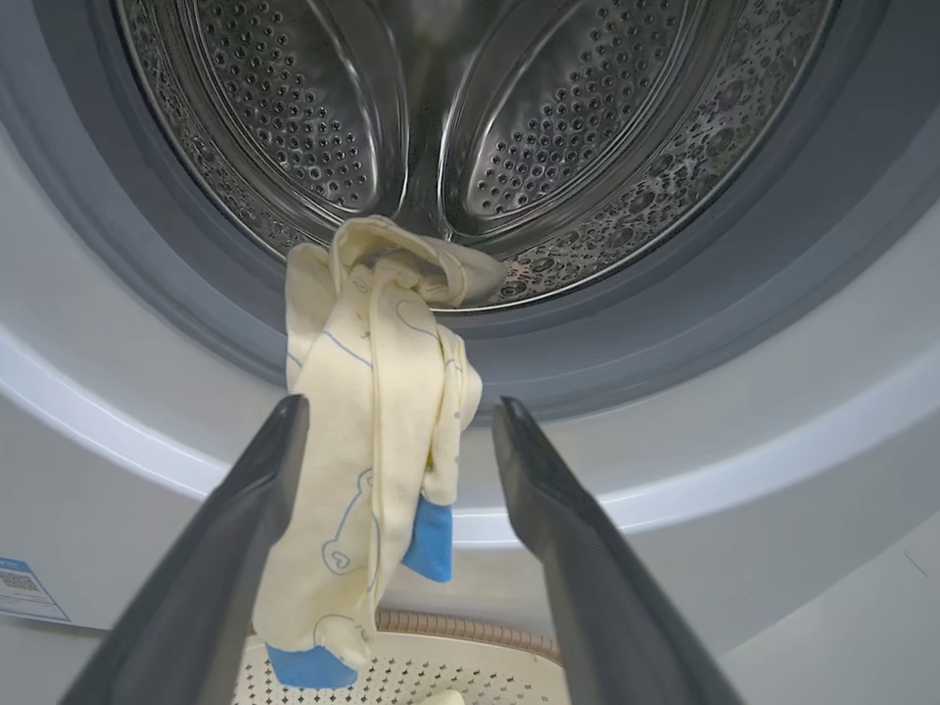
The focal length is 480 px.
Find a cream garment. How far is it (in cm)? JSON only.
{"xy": [381, 370], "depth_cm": 19.0}
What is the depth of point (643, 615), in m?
0.057
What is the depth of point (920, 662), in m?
0.485
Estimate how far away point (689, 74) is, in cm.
43.6
